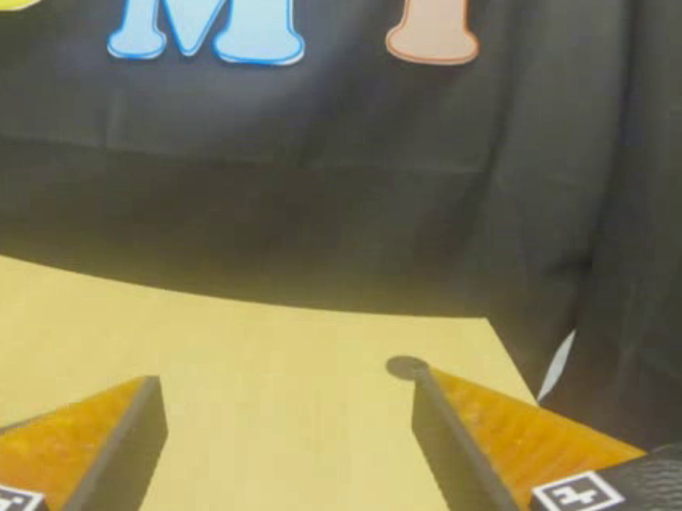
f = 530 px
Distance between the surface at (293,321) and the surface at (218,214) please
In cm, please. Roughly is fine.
That's roughly 26 centimetres.

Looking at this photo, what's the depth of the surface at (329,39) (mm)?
Depth: 718 millimetres.

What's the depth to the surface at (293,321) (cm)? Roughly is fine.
Somewhere near 69 centimetres.

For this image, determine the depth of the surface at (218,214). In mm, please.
I'd say 820 millimetres.

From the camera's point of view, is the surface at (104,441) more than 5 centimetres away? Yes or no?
Yes

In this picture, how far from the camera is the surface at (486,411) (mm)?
Around 130 millimetres.

